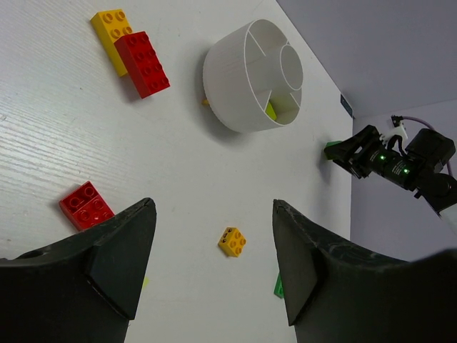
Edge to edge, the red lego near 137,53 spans 3.6 cm.
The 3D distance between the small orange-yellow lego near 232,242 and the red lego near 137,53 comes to 27.3 cm.
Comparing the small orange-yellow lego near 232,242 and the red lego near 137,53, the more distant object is the small orange-yellow lego.
